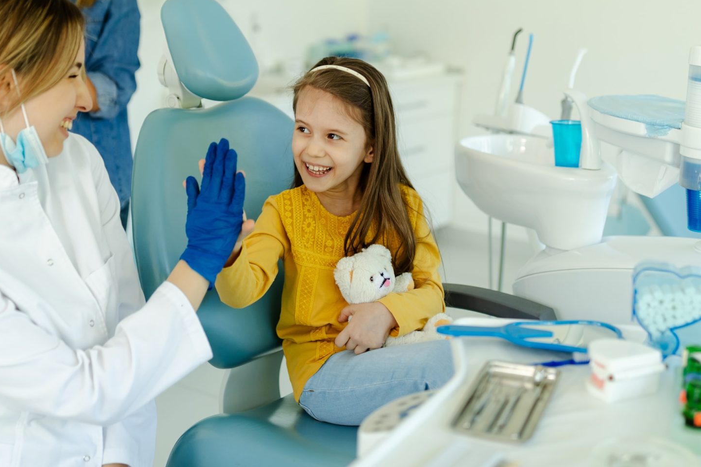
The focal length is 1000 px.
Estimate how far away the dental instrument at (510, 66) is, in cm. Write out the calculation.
Edges: (516, 29), (498, 116)
True span ≈ 19.6 cm
Span in pixels = √((516 − 498)² + (116 − 29)²) = 89 px
Distance = focal length × true span / span in pixels = 1000 × 19.6 / 89 = 220.2 cm
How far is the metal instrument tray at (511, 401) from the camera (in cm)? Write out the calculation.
Edges: (452, 427), (558, 372)
True span ≈ 12.6 cm
Span in pixels = √((558 − 452)² + (427 − 372)²) = 119 px
Distance = focal length × true span / span in pixels = 1000 × 12.6 / 119 = 105.9 cm
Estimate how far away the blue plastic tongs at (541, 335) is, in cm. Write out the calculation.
Edges: (437, 330), (622, 332)
True span ≈ 22.2 cm
Span in pixels = √((622 − 437)² + (332 − 330)²) = 185 px
Distance = focal length × true span / span in pixels = 1000 × 22.2 / 185 = 120.0 cm
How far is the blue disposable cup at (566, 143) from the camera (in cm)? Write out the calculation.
Edges: (566, 119), (567, 167)
True span ≈ 8.5 cm
Span in pixels = √((567 − 566)² + (167 − 119)²) = 48 px
Distance = focal length × true span / span in pixels = 1000 × 8.5 / 48 = 177.1 cm
